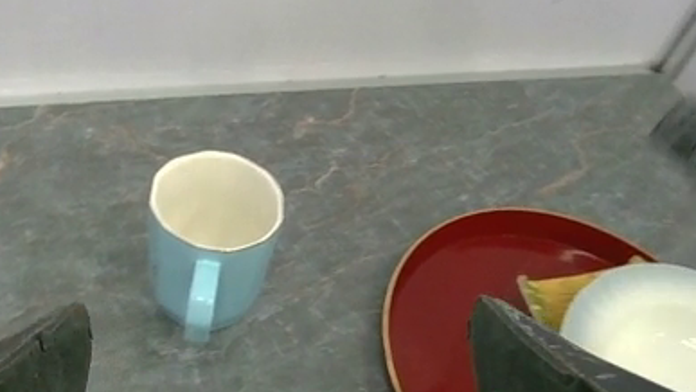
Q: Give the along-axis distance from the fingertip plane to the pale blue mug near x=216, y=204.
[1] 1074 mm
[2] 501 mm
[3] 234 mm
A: 3
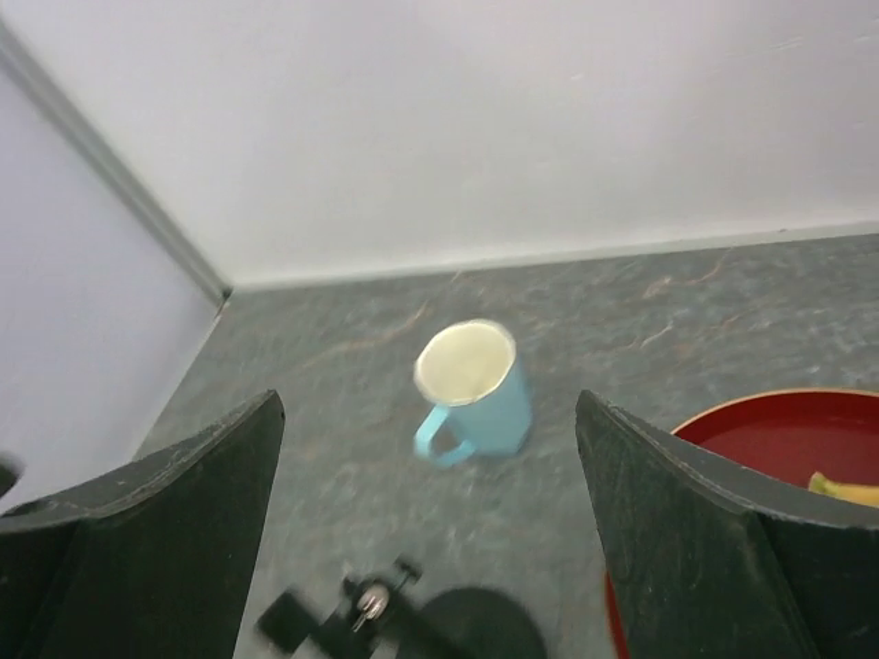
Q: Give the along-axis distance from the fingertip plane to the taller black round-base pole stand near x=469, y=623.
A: 8 mm
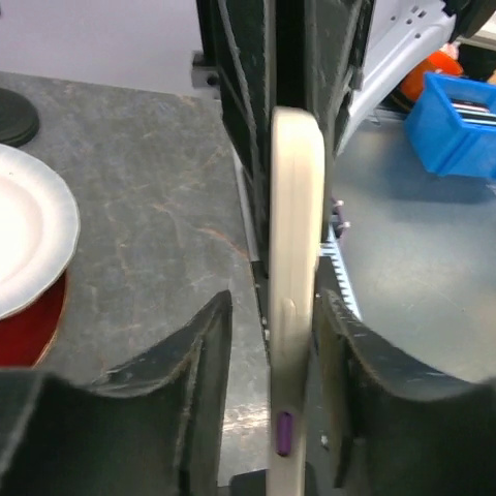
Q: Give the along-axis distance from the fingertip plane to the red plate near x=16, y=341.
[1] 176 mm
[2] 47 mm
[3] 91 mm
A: 3
